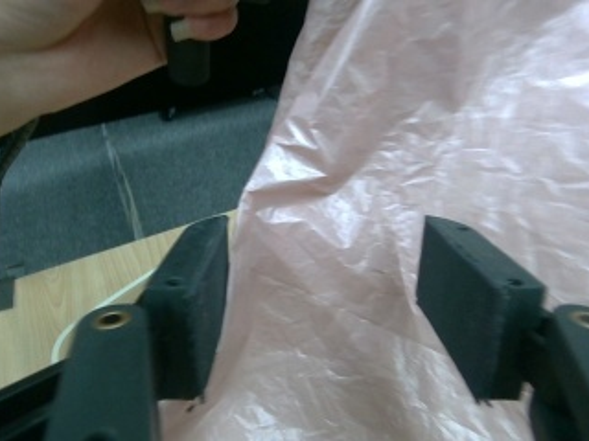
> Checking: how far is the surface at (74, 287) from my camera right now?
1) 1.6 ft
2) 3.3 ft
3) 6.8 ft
1)
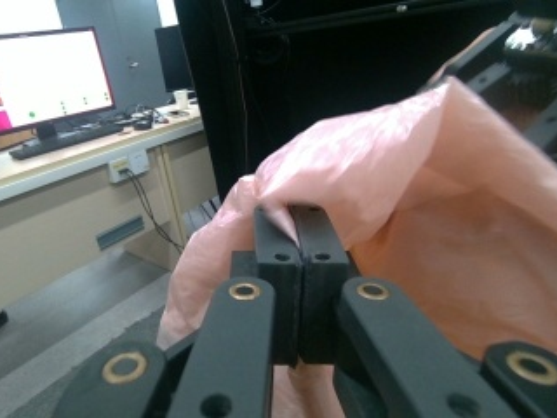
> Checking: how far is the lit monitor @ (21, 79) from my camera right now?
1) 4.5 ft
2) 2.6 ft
1)
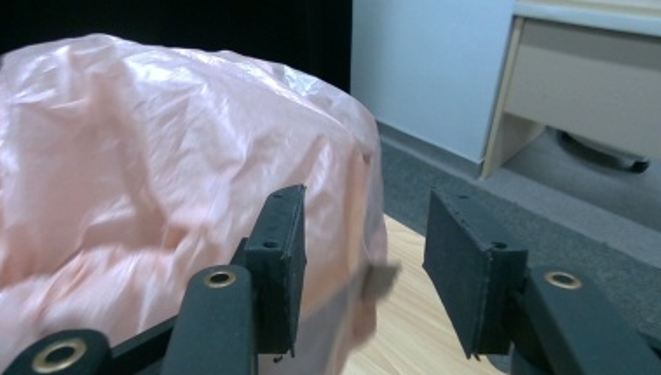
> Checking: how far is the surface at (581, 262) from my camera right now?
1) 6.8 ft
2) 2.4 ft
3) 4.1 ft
3)
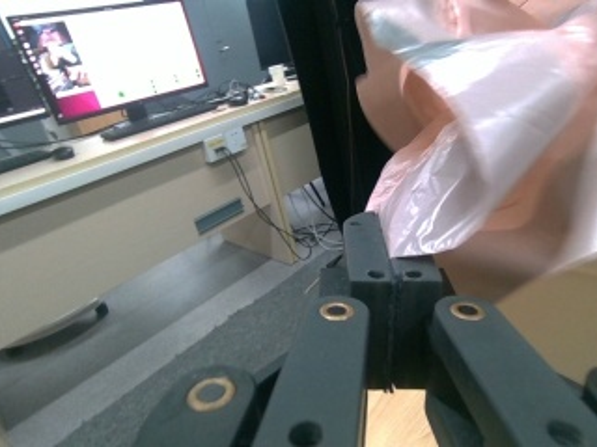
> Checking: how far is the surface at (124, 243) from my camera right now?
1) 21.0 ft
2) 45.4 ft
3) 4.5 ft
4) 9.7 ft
3)
